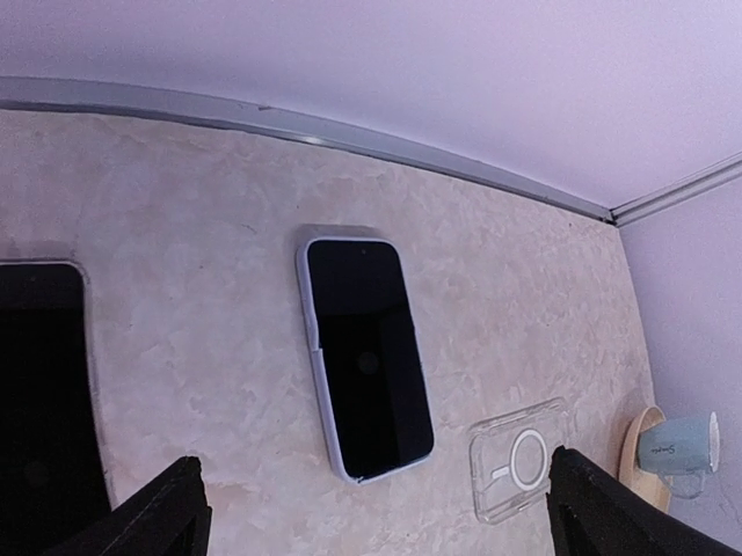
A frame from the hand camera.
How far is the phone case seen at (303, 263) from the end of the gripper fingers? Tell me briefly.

16.3 centimeters.

